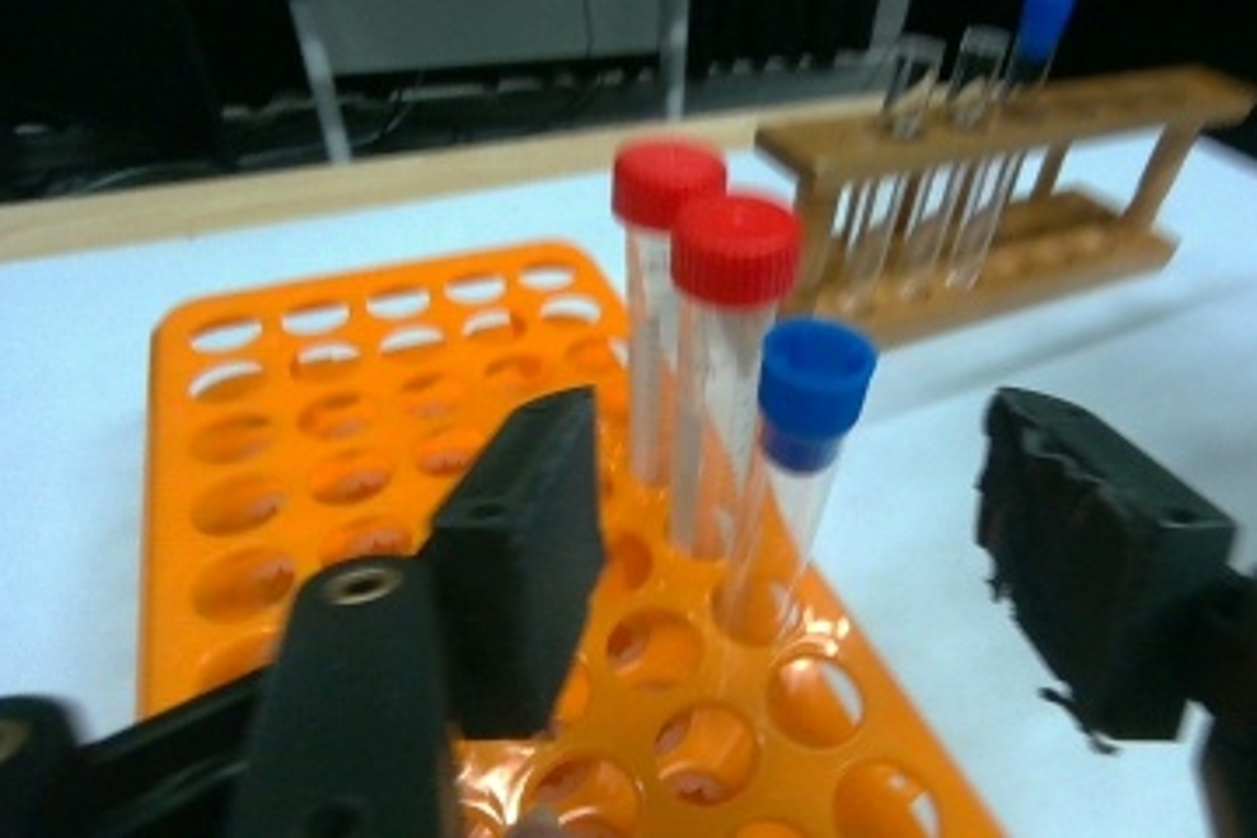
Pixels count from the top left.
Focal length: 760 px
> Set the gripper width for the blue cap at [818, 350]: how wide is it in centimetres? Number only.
1.5
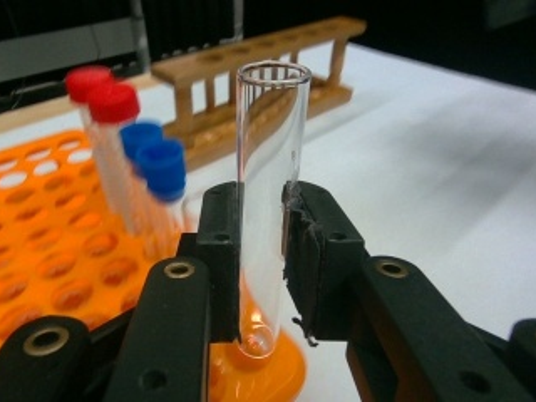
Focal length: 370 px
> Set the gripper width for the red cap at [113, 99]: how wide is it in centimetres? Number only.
1.9
